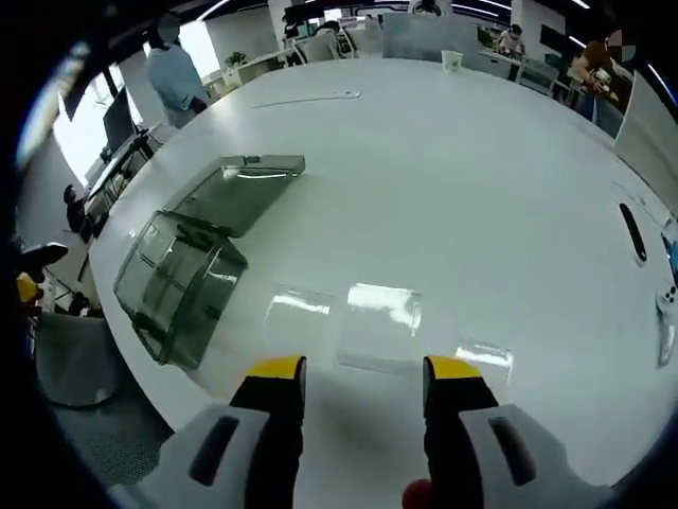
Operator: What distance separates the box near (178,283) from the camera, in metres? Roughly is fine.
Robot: roughly 0.18 m
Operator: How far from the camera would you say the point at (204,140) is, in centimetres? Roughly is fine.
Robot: roughly 39 cm
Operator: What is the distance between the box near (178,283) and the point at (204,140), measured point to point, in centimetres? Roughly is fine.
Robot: roughly 41 cm
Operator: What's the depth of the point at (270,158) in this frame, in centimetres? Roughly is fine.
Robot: roughly 23 cm
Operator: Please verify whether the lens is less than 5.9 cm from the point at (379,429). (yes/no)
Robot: no
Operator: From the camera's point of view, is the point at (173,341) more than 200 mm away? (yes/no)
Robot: no
